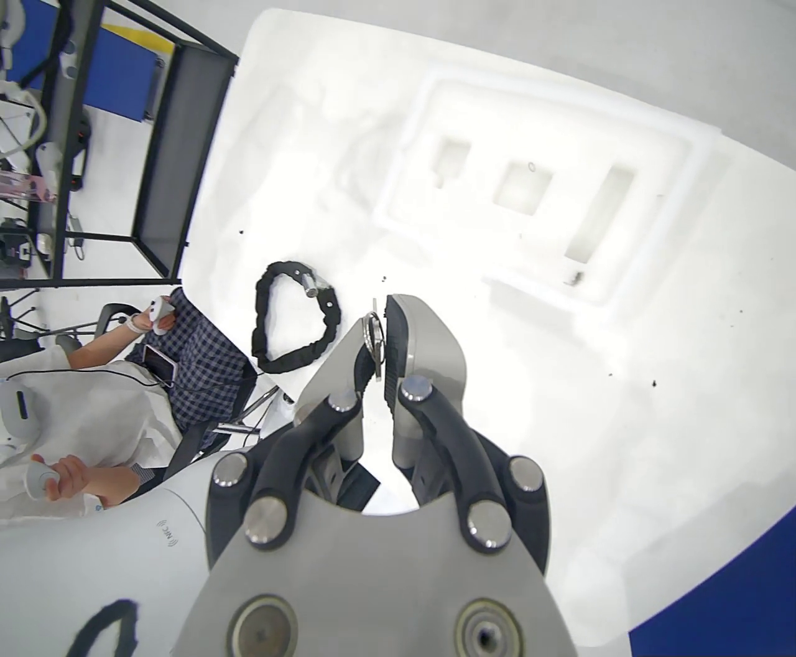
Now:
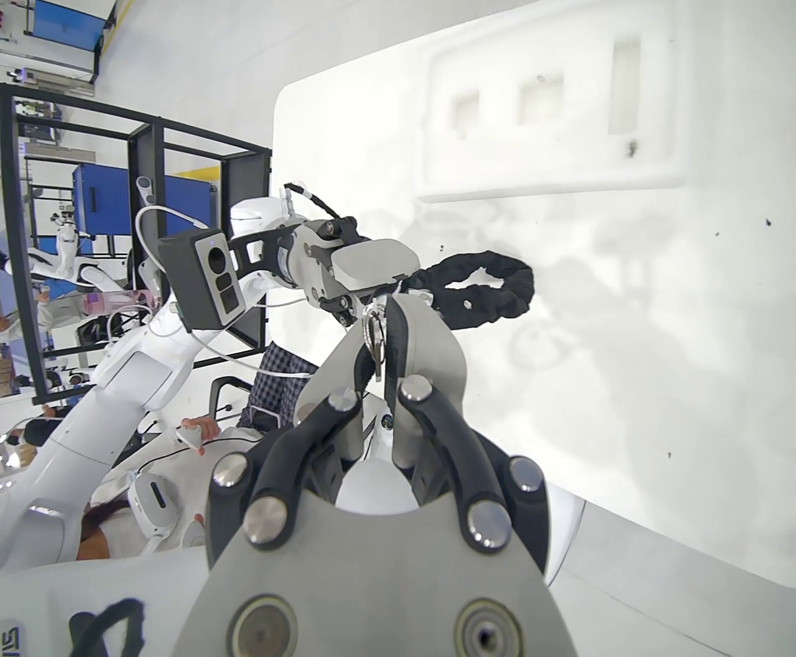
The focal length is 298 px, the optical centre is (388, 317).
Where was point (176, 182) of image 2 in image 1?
[112, 40]
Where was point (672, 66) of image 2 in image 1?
[647, 221]
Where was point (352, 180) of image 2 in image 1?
[314, 162]
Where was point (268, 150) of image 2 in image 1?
[235, 57]
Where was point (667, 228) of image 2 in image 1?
[577, 353]
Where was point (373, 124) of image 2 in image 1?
[354, 112]
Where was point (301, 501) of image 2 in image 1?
on the gripper
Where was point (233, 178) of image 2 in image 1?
[185, 67]
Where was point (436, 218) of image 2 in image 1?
[387, 247]
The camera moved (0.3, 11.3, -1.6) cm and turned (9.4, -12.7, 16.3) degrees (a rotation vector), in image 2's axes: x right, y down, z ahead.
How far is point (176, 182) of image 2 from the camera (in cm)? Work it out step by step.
Match in image 1: (112, 40)
Lens distortion: too large to triangulate
Estimated depth ≈ 184.7 cm
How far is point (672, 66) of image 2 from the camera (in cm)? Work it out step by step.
Match in image 1: (647, 221)
Lens distortion: too large to triangulate
Estimated depth ≈ 24.5 cm
